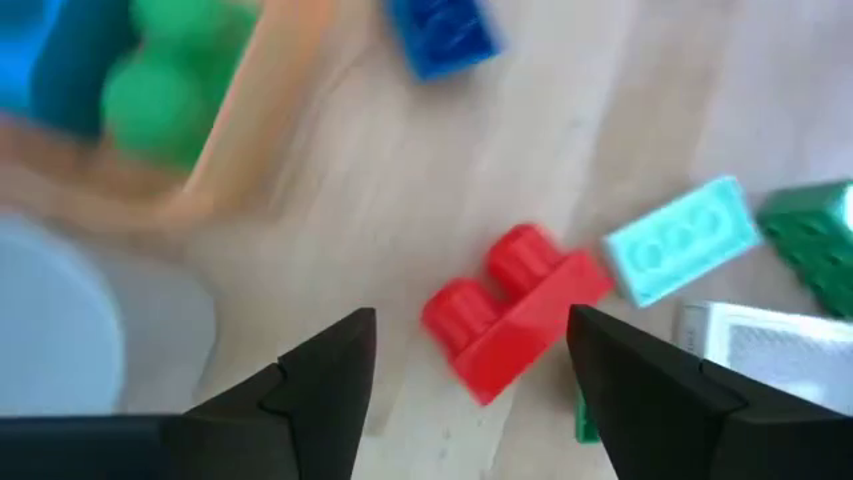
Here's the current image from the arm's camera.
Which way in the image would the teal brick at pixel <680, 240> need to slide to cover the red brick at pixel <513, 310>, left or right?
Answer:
left
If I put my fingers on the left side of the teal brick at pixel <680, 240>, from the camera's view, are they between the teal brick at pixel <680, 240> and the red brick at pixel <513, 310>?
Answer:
yes
